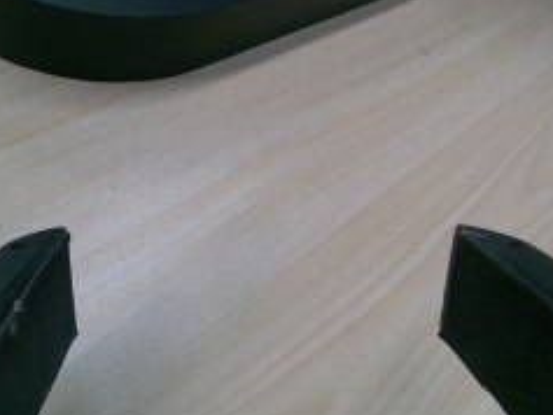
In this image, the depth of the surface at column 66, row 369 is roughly 124 mm.
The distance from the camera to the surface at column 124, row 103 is 174 mm.
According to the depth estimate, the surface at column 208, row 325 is 145 mm from the camera.
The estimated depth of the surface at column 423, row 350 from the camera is 168 mm.
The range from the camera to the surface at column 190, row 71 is 193 mm.
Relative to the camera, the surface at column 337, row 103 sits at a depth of 215 mm.
